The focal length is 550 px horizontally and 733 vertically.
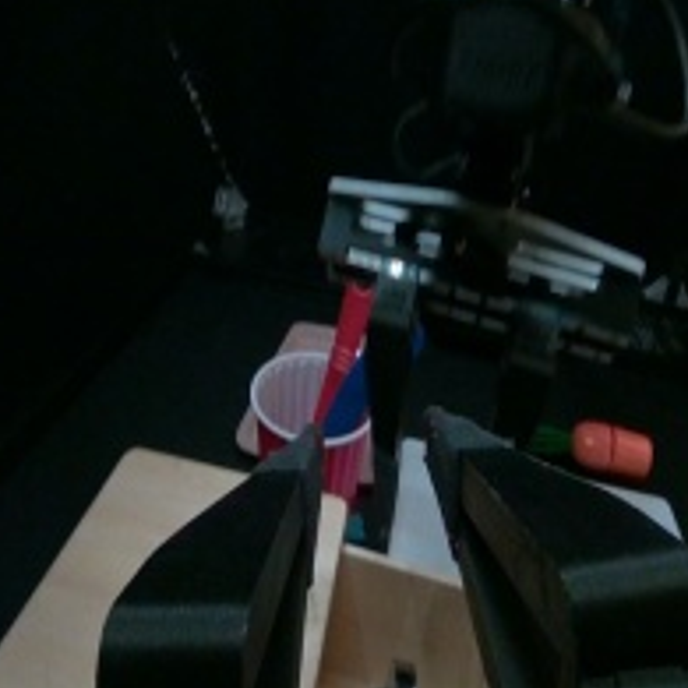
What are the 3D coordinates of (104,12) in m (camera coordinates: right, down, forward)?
(-0.232, -0.241, 0.544)

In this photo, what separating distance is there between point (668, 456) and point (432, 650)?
1.274 feet

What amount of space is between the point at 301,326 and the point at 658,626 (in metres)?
0.616

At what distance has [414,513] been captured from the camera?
485 mm

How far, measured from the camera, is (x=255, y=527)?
9.3 cm

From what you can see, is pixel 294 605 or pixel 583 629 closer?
pixel 583 629

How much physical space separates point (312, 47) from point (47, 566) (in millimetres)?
607

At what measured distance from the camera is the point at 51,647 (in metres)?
0.249

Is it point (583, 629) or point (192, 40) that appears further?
point (192, 40)

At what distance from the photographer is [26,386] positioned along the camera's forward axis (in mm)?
506

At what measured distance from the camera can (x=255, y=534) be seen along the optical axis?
0.090 metres

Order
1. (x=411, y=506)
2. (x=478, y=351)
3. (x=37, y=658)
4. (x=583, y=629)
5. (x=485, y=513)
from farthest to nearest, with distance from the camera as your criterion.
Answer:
1. (x=478, y=351)
2. (x=411, y=506)
3. (x=37, y=658)
4. (x=485, y=513)
5. (x=583, y=629)

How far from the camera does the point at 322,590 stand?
279 mm

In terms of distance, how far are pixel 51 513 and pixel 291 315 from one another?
0.331 m

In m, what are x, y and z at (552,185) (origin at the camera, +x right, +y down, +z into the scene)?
(0.305, -0.174, 0.795)

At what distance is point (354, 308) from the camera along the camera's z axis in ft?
1.418

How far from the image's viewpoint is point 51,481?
47.1cm

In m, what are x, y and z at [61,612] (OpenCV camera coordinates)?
(-0.133, 0.095, 0.262)

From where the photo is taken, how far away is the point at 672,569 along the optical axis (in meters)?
0.071

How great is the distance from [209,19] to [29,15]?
317mm

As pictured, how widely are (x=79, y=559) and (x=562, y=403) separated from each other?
516 mm

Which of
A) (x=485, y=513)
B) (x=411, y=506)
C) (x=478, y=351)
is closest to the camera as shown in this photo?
(x=485, y=513)

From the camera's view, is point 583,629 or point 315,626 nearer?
point 583,629
